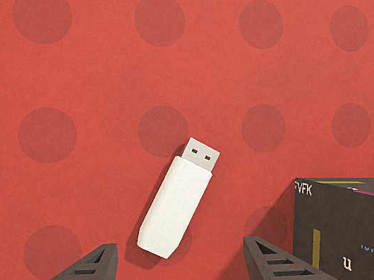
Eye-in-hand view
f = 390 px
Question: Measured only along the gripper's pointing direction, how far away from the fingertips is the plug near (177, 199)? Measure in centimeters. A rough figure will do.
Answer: The plug near (177, 199) is 4 cm ahead.

